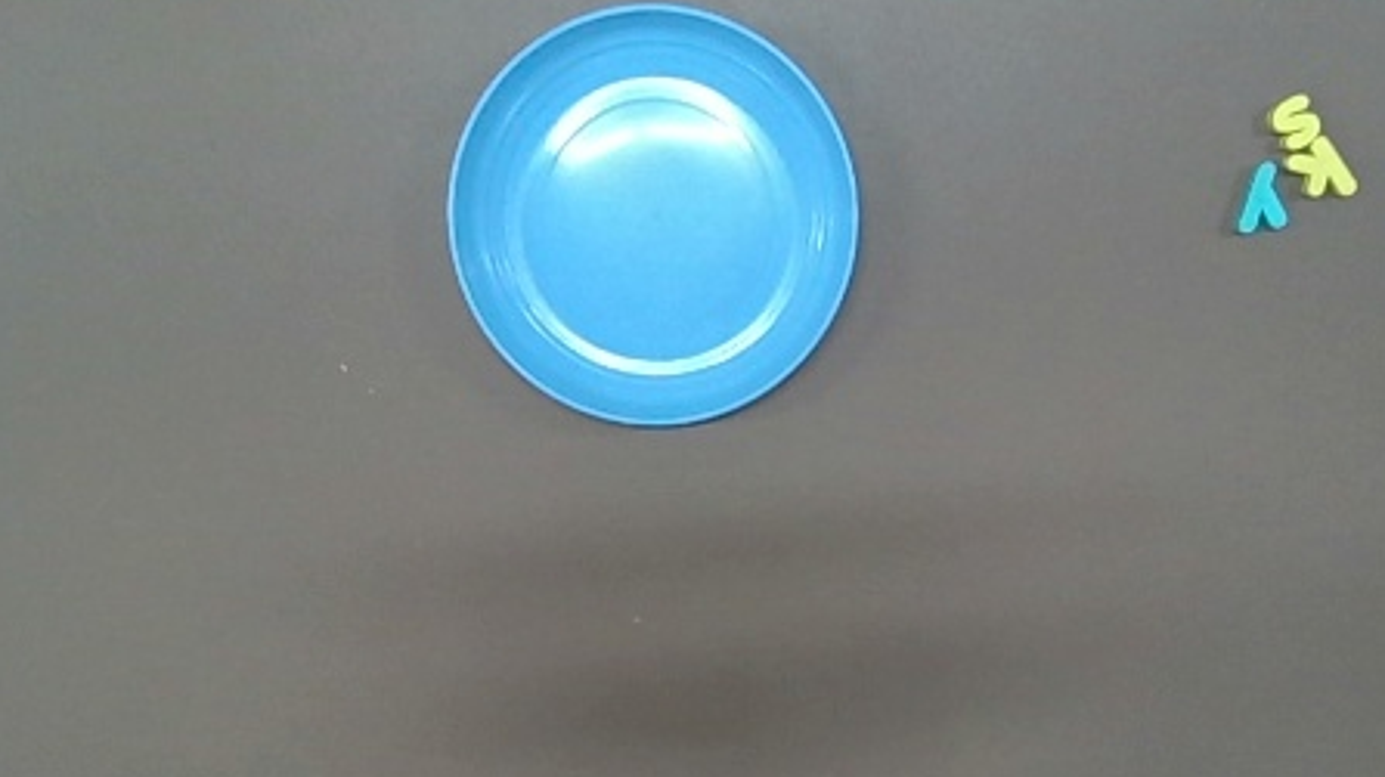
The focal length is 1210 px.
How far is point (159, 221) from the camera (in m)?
0.603
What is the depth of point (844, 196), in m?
0.573
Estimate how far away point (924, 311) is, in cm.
60.7
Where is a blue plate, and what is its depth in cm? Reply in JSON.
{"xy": [655, 190], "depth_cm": 59.0}
